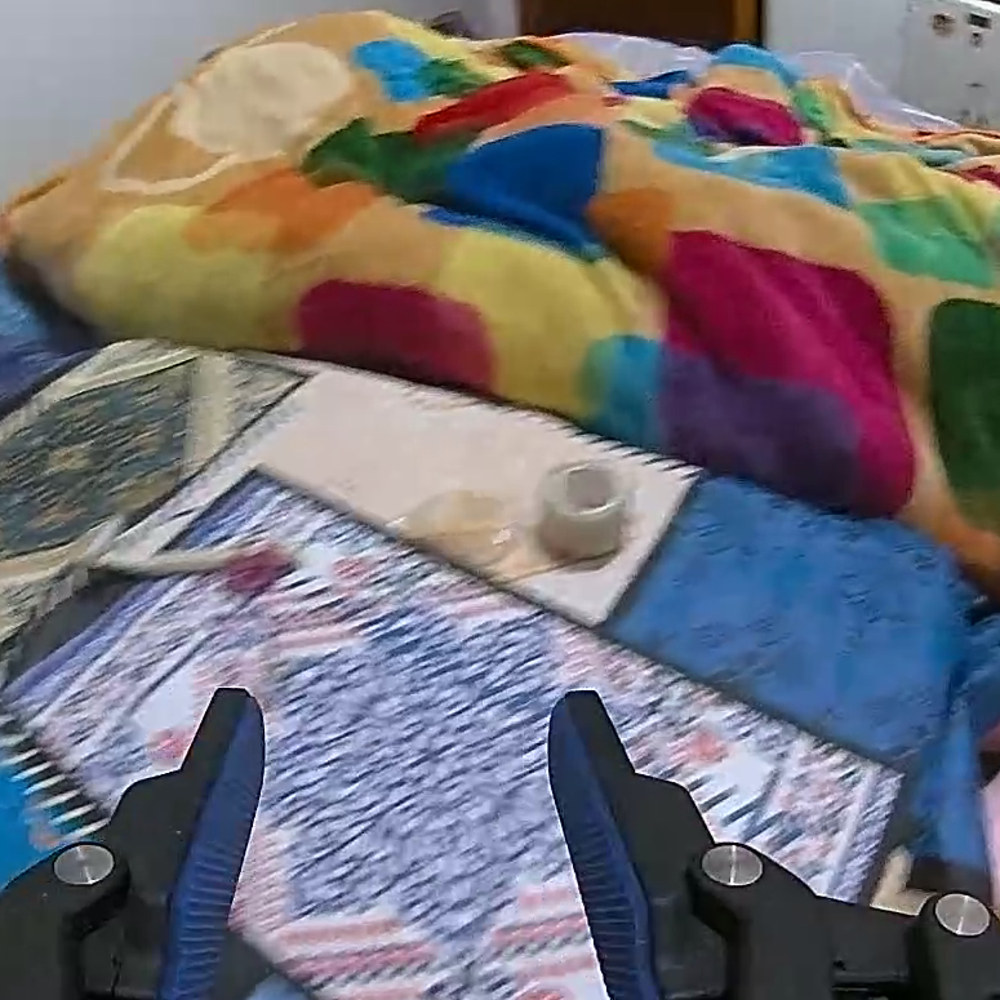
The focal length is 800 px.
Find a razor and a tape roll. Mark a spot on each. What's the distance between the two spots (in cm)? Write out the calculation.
Razor: at (164, 565), depth ≈ 35.6 cm
Tape roll: at (583, 507), depth ≈ 33.4 cm
Gap in the image plane ≈ 18.9 cm
Depth gap = 35.6 − 33.4 = 2.2 cm
Straight-line distance = √(gap in the image plane² + depth gap²) = √(18.9² + 2.2²) = 19.0 cm
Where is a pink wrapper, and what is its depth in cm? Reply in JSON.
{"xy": [257, 569], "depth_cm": 35.2}
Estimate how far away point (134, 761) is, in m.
0.286
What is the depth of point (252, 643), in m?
0.323
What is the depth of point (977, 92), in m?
1.090
